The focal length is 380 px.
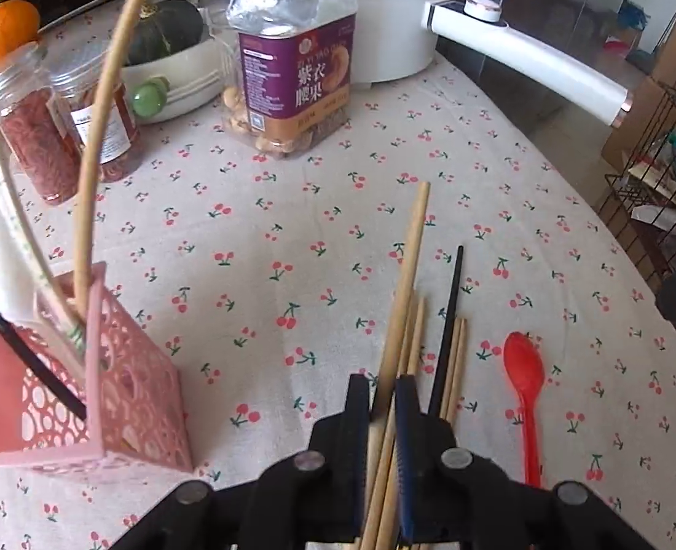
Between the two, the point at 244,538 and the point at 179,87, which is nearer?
the point at 244,538

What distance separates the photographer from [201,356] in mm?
214

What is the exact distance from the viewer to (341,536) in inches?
2.54

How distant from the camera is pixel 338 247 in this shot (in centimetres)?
25.9

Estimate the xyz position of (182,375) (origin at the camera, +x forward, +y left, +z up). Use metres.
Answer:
(0.207, 0.094, -0.058)

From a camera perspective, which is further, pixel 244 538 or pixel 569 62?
pixel 569 62

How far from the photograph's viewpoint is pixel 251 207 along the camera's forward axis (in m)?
0.278

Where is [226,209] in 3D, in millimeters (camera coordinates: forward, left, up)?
(276, 85, 50)

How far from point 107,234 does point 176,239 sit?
0.219 ft

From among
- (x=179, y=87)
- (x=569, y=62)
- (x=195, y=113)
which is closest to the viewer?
(x=569, y=62)

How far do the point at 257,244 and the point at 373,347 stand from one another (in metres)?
0.108

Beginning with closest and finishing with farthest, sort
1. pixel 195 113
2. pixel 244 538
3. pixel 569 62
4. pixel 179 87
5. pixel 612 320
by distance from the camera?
pixel 244 538
pixel 612 320
pixel 569 62
pixel 179 87
pixel 195 113

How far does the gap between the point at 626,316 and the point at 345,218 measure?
0.229 m

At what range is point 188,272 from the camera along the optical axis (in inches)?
9.69

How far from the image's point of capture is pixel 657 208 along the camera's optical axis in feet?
1.229

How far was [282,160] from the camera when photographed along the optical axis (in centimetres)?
30.6

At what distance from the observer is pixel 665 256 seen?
0.373 m

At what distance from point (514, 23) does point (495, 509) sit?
60.4cm

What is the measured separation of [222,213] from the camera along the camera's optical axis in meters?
0.274

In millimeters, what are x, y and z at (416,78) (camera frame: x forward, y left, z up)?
(388, -84, 228)

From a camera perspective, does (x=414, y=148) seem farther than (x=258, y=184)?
Yes

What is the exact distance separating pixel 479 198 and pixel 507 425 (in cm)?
18.1

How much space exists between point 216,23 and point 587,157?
0.986 meters
